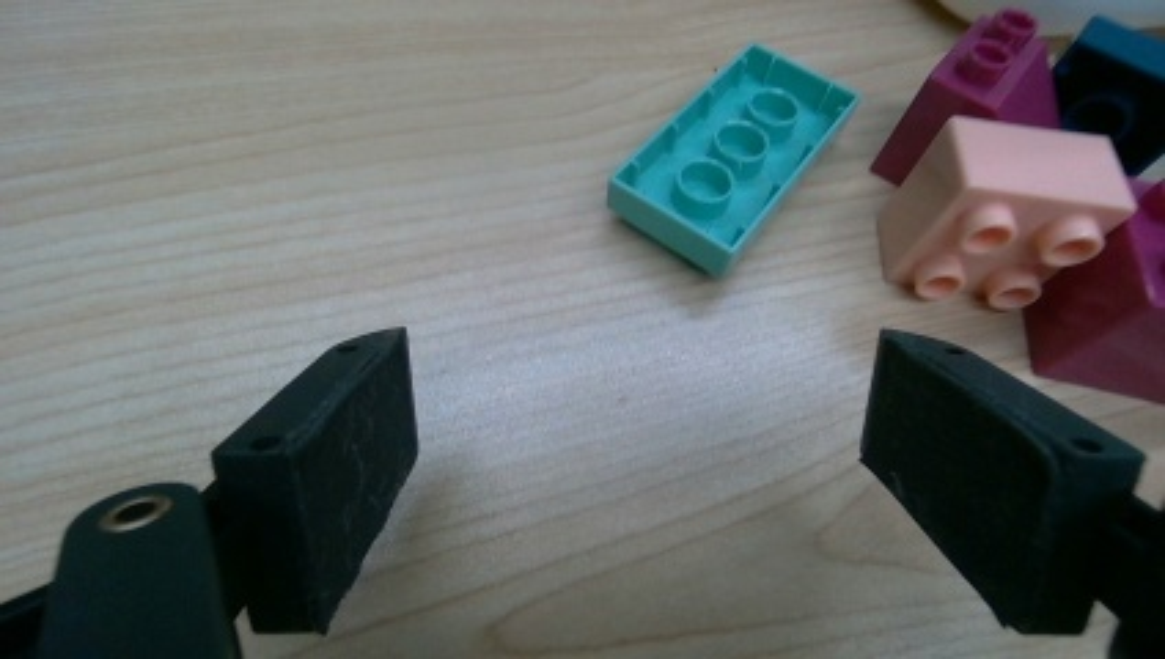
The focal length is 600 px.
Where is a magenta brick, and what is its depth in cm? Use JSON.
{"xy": [1094, 322], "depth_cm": 11.5}
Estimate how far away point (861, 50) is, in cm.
17.9
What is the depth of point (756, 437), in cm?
11.7
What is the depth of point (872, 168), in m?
0.153
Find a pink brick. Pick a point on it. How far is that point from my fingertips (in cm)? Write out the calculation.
Where the fingertips would meet: at (637, 364), depth ≈ 11.2 cm
Pink brick: at (1012, 199), depth ≈ 11.0 cm
Forward = object depth − fingertip depth = 11.0 − 11.2 = -0.2 cm
Right of the fingertips ≈ 7.0 cm
Down from the fingertips ≈ -3.1 cm
Straight-line distance = √(forward² + right² + down²) = √((-0.2)² + 7.0² + (-3.1)²) = 7.7 cm
